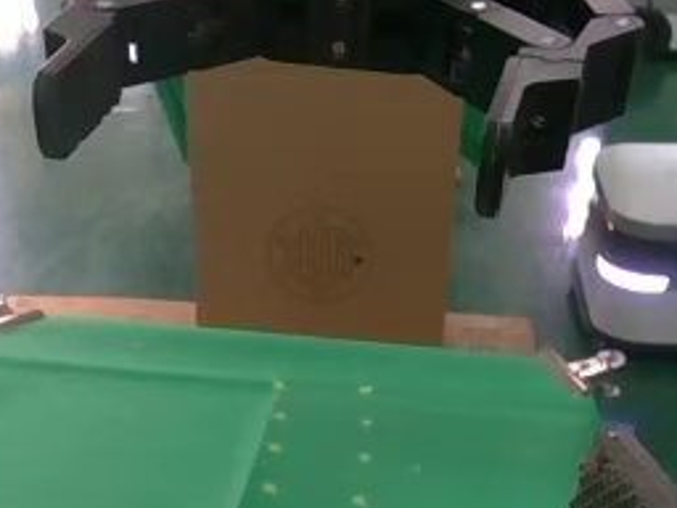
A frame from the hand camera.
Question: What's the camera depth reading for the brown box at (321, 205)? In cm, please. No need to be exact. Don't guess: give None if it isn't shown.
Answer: 182

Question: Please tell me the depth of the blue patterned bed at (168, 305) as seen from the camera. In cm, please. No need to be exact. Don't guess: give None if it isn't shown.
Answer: None

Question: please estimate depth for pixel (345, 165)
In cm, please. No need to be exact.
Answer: 179

